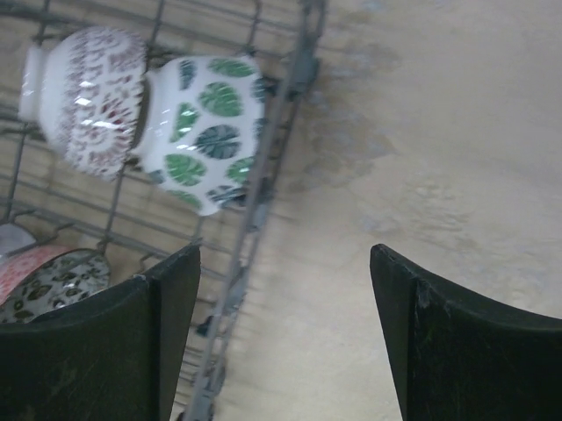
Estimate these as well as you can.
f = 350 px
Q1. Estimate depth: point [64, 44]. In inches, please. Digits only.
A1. 8.6

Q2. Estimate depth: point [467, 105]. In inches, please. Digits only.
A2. 13.1

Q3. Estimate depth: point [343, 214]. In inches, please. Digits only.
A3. 13.9

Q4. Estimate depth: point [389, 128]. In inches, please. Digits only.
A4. 13.4

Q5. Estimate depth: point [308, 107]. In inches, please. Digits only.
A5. 13.6

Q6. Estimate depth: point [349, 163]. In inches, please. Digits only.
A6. 13.7

